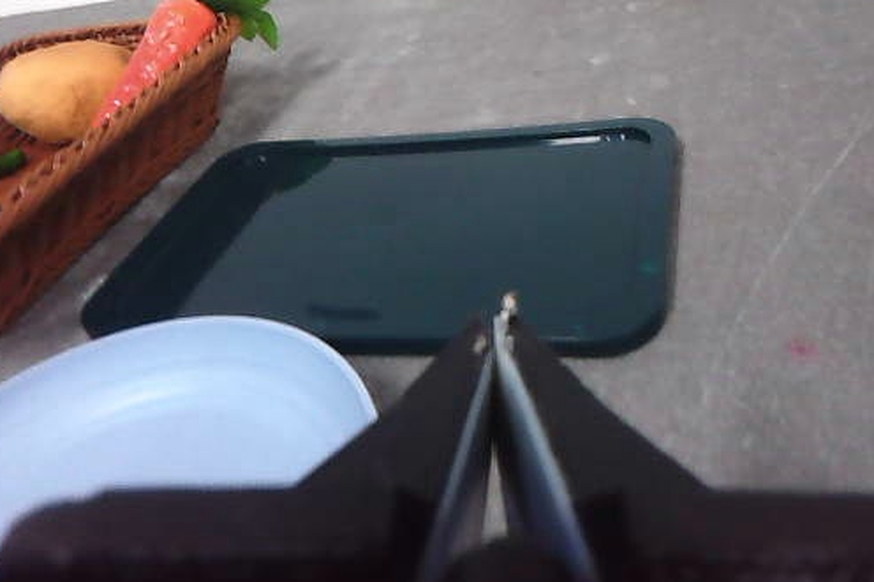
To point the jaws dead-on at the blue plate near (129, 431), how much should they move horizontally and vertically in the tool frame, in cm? left by 14.1 centimeters, down by 13.0 centimeters
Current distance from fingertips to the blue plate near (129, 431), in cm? 23.7 centimeters
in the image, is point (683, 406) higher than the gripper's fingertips no
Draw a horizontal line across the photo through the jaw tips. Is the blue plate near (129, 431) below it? yes
